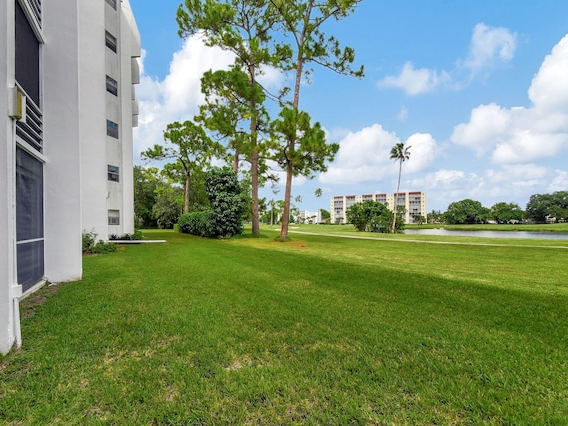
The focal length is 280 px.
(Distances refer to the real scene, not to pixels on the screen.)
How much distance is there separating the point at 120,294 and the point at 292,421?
13.8 ft

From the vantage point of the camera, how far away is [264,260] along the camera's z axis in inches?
366

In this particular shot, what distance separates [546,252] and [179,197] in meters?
28.8

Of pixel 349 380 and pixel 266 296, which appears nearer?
pixel 349 380

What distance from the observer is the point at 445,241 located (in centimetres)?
1986

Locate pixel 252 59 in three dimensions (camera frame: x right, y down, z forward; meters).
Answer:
(-2.08, -10.00, 18.46)

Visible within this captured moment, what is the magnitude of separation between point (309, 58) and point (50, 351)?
1895 cm

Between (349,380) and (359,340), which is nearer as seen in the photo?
(349,380)

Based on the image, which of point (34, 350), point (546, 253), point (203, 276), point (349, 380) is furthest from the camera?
point (546, 253)

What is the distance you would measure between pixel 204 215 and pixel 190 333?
16.1 m

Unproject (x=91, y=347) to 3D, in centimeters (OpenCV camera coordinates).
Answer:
(-201, 141, 292)

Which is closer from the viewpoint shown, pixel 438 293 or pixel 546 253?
pixel 438 293

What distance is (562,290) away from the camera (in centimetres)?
561

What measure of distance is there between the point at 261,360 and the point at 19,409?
1.82m

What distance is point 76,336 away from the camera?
318 cm

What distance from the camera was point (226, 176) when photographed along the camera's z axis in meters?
17.2

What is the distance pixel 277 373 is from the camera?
8.15ft

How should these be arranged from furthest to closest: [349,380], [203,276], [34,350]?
1. [203,276]
2. [34,350]
3. [349,380]

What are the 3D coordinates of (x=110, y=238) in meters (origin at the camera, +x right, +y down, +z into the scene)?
(-8.32, 1.22, 13.41)

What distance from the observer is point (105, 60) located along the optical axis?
42.7 feet

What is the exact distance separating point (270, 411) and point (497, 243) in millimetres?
21078

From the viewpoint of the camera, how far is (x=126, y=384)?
227cm

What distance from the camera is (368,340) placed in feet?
10.5
